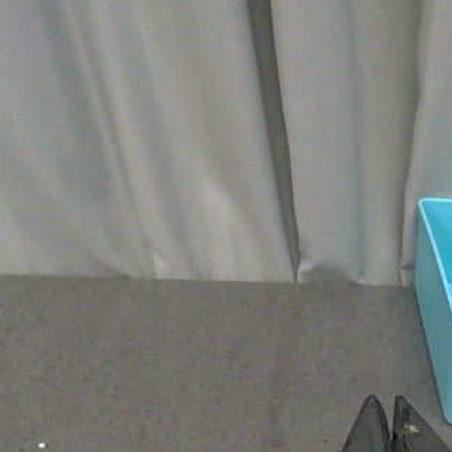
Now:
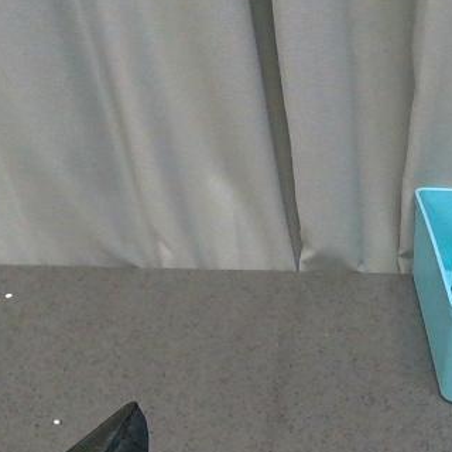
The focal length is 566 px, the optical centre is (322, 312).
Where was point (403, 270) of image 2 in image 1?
[404, 282]
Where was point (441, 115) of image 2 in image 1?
[446, 123]
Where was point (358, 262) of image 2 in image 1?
[358, 273]
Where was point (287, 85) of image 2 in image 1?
[286, 92]
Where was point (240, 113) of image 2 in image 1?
[237, 120]
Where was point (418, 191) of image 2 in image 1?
[421, 202]
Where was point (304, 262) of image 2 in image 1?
[302, 273]
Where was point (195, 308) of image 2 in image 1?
[189, 322]
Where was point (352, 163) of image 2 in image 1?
[353, 172]
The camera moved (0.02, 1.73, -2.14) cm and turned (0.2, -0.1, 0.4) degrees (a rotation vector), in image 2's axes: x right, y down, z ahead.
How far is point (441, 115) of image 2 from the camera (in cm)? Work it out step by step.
Match in image 1: (446, 123)
Lens distortion: small
With the camera's turn undone = (446, 123) rotated by (-0.2, 0.1, -0.4) degrees = (446, 124)
Shift in y = 124 - 115 = 9 px, too small to triangulate
Depth ≈ 56.1 cm
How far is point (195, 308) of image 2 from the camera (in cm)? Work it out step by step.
Match in image 1: (189, 322)
Lens distortion: small
With the camera's turn undone = (189, 322) rotated by (-0.2, 0.1, -0.4) degrees = (190, 325)
Shift in y = 325 - 308 = 17 px
Pixels from centre = 325 - 312 = 13 px
Depth = (focal length · move down - pixels from centre · move ahead) / shift = (566 · 1.73 - 13 · (-2.14)) / 17 = (979.18 - (-27.82)) / 17 = 1007 / 17 = 59.2 cm
